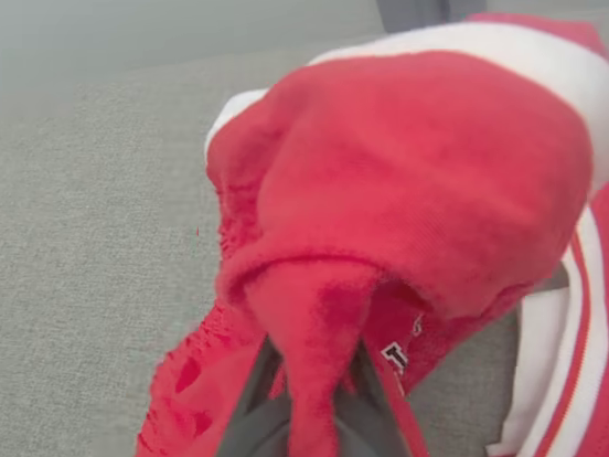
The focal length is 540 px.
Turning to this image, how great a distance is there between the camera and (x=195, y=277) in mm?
272

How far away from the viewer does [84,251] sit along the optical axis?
1.013ft

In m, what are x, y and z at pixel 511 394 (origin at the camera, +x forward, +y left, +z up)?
(0.194, -0.075, -0.060)

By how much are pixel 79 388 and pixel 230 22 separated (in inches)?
20.10

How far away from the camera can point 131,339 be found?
0.866 feet

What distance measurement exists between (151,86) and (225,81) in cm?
6.5

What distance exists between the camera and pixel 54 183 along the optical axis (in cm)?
35.9

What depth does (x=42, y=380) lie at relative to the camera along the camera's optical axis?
269 mm

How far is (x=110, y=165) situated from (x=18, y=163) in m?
0.091

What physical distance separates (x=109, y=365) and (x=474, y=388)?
0.169 metres

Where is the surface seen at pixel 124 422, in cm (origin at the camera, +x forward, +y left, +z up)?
(24.1, 8.1, -8.7)

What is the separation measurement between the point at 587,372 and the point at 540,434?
26mm

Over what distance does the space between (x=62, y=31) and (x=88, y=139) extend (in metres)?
0.421

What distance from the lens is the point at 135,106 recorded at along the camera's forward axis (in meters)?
0.381

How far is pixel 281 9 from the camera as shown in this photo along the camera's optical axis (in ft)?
2.039

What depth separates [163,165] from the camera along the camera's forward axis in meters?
0.332

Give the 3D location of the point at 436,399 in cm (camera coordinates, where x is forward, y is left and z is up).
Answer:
(20.3, -5.0, -6.5)

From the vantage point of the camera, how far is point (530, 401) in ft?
0.586
